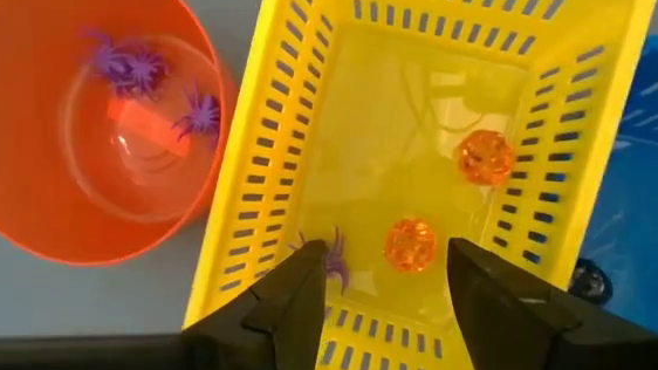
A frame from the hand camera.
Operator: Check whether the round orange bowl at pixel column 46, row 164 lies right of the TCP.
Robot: no
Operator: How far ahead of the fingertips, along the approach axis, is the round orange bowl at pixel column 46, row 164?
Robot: 79mm forward.
